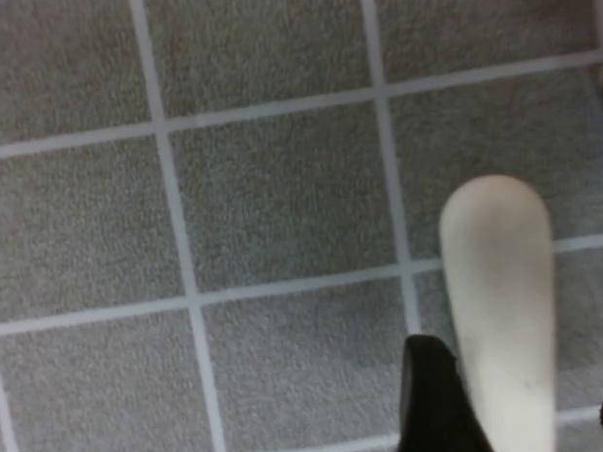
So how far away from us is the knife handle at (497,281) in this picture (millimetres)?
Answer: 130 mm.
What's the z-distance of the spot at pixel (46,42) from the camera (millimetres)?
Answer: Its depth is about 133 mm.
How far from the camera would you say the spot at pixel (468,256) is (millimetres)?
Answer: About 131 mm from the camera.
